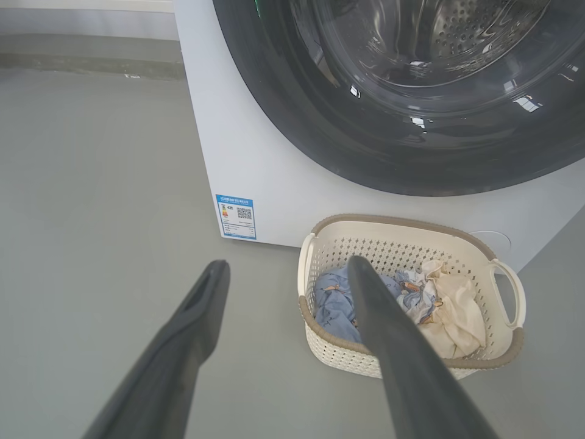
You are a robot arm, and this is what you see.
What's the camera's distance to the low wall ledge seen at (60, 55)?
41.2 in
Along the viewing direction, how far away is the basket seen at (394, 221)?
19.4 in
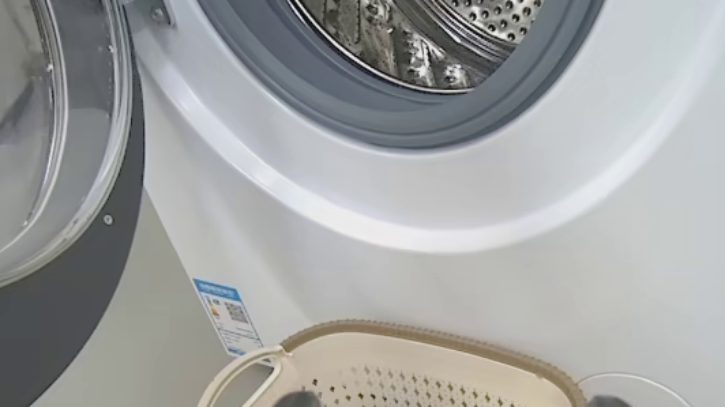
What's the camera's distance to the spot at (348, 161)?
21.2 in
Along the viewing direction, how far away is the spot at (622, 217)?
16.1 in
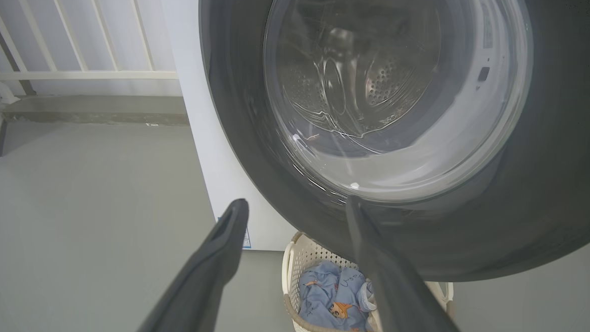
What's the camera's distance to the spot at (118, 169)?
37.1 in
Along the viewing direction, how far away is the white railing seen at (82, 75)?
44.9 in
